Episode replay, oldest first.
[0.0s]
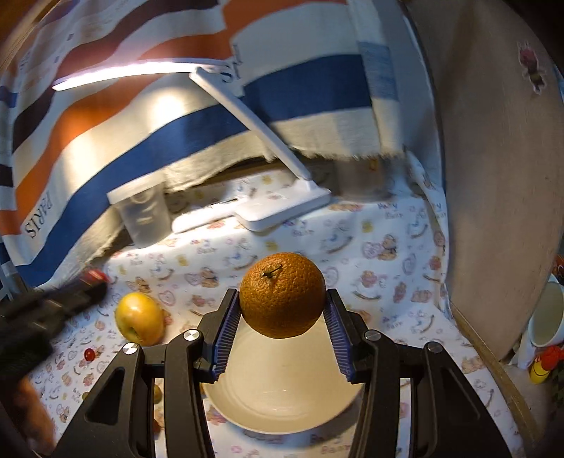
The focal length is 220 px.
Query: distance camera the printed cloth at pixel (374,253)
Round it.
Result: 28 cm
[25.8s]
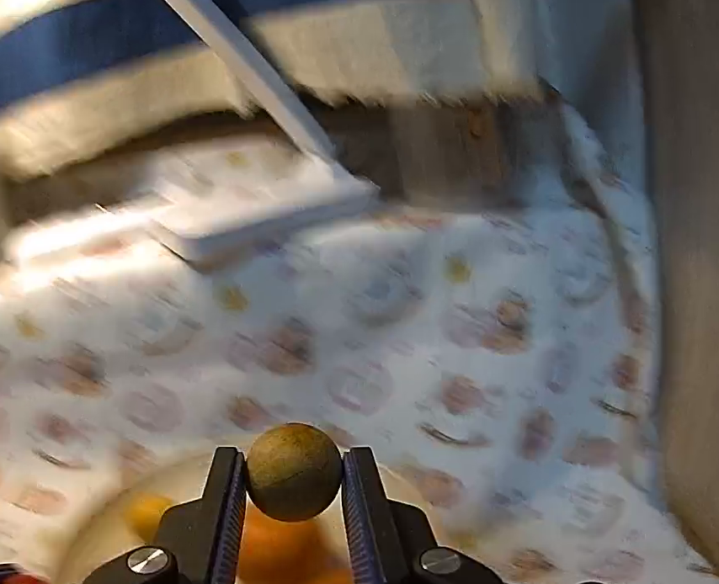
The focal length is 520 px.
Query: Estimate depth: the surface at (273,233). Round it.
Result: 28 cm
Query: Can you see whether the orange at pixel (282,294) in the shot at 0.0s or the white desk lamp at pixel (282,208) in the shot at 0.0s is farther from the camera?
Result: the white desk lamp
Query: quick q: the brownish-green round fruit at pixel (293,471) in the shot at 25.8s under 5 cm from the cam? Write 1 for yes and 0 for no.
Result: 0
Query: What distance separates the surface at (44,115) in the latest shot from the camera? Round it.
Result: 28 cm
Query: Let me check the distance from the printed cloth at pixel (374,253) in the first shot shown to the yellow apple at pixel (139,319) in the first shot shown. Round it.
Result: 36 cm
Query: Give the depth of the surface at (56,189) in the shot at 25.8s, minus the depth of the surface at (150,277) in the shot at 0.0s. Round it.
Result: 6 cm
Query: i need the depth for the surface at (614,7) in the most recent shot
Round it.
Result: 28 cm
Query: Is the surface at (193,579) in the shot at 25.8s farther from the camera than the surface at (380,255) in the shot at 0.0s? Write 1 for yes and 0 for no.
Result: 0
